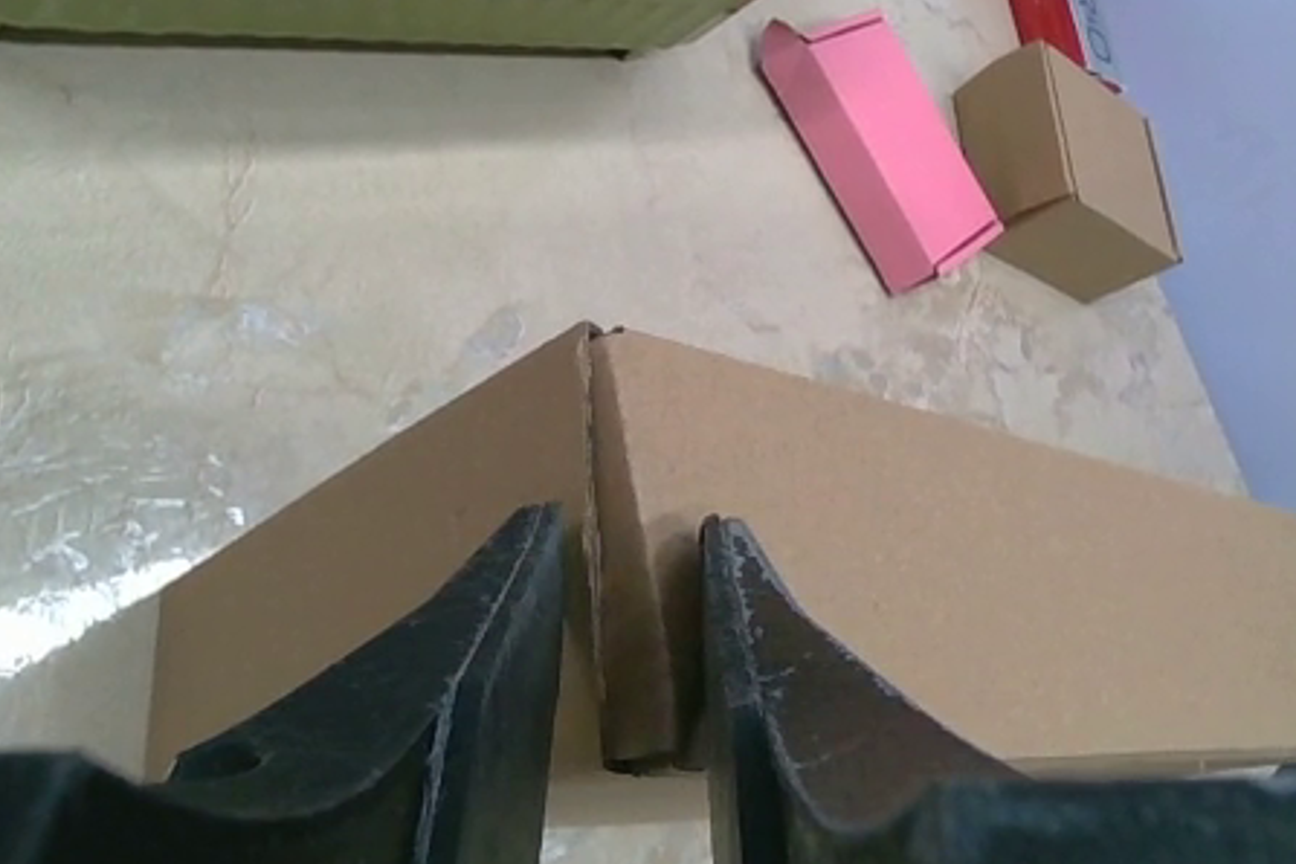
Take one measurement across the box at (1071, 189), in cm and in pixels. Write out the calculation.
True span ≈ 14.6 cm
Endpoints: (1031, 48), (1101, 293)
Span in the image = √((1101 − 1031)² + (293 − 48)²) = 255 px
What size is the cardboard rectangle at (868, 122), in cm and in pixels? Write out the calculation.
True span ≈ 12.8 cm
Endpoints: (816, 31), (952, 268)
Span in the image = √((952 − 816)² + (268 − 31)²) = 273 px
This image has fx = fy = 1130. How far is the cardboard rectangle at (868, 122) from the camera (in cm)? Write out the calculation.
Distance = focal length × true span / span in the image = 1130 × 12.8 / 273 = 53.0 cm
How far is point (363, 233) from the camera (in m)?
0.354
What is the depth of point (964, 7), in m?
0.709
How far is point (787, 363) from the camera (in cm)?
46.8
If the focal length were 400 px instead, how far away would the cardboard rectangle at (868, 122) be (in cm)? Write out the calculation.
Distance = focal length × true span / span in the image = 400 × 12.8 / 273 = 18.8 cm
